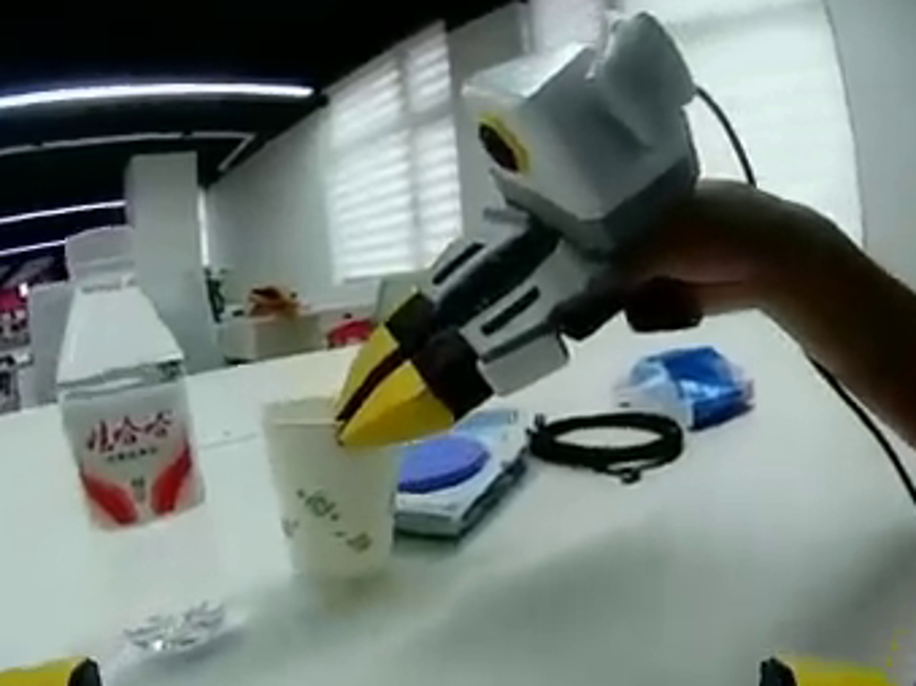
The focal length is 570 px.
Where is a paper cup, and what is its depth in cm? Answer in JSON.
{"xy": [336, 492], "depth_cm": 25.0}
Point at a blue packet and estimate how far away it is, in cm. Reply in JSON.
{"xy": [695, 382], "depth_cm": 51.0}
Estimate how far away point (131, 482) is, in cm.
18.9
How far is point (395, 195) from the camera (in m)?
3.965
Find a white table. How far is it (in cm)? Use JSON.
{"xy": [506, 638], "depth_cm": 21.9}
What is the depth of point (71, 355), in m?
0.178
